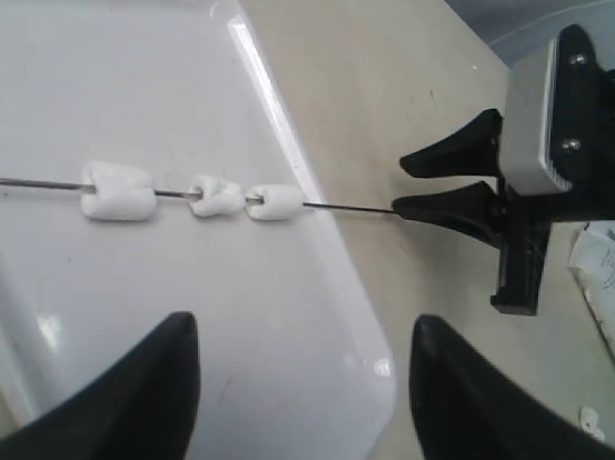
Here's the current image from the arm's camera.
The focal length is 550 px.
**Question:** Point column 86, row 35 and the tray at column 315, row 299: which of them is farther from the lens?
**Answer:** tray at column 315, row 299

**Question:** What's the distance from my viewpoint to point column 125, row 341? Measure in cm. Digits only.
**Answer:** 20.0

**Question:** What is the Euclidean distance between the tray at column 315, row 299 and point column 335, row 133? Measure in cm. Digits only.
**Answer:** 12.5

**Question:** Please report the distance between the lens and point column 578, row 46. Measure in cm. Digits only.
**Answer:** 25.2

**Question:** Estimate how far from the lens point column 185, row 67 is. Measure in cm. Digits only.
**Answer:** 26.7

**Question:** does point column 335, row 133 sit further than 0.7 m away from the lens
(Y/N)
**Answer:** N

